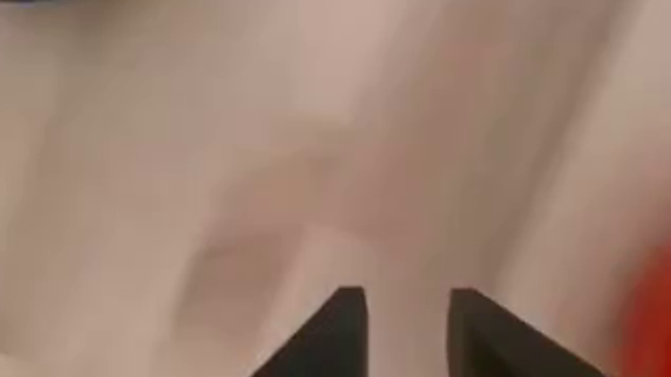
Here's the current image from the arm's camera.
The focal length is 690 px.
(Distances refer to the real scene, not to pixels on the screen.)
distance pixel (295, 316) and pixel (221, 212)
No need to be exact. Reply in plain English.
Close to 7 cm.
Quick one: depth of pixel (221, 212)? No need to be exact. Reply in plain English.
35 cm from the camera.
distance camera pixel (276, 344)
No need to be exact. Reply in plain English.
Around 36 cm.
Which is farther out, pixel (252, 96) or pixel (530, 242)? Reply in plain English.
That would be pixel (252, 96).
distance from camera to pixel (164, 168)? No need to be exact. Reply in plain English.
Maybe 34 cm.
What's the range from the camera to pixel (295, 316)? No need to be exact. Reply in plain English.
Roughly 36 cm.
